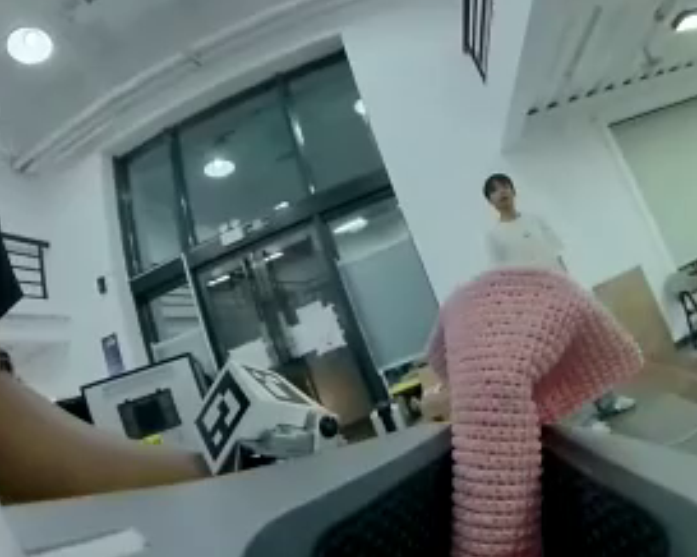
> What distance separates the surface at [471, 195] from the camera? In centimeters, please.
366.7
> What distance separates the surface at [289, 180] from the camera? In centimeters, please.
446.3
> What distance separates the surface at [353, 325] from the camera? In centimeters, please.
419.2
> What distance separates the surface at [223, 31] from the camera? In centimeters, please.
418.8
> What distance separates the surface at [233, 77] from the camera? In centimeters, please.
439.3
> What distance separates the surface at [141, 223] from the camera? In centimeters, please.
494.9
